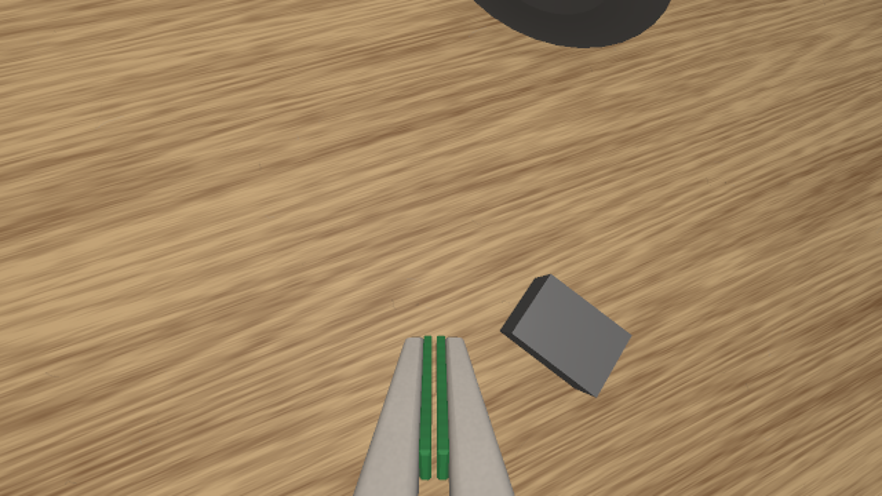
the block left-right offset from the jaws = 69 millimetres to the right.
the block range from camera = 182 millimetres.
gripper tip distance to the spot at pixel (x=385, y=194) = 139 millimetres.
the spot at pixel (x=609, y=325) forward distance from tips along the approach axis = 82 millimetres.
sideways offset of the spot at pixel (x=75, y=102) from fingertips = 201 millimetres to the left.
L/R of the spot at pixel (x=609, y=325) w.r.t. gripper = Right.
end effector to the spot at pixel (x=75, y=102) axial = 150 millimetres.
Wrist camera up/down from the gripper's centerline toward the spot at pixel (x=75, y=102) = Up.
